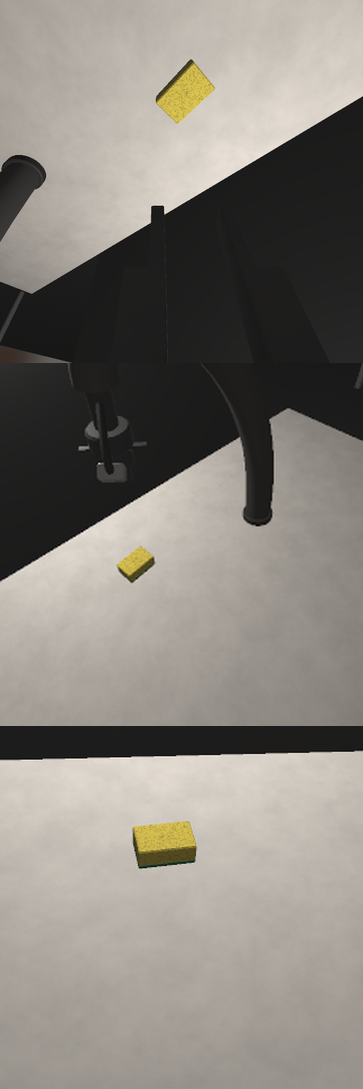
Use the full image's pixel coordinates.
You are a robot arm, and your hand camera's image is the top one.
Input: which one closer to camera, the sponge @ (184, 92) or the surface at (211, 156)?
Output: the sponge @ (184, 92)
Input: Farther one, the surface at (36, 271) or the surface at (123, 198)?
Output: the surface at (36, 271)
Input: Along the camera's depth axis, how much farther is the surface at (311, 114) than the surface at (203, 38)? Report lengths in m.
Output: 0.10 m
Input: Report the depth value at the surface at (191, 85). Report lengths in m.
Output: 0.37 m
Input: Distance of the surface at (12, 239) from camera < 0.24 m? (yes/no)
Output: no
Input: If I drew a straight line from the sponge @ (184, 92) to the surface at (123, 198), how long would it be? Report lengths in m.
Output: 0.31 m
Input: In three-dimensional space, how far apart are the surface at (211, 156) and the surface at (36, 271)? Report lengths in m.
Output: 0.75 m
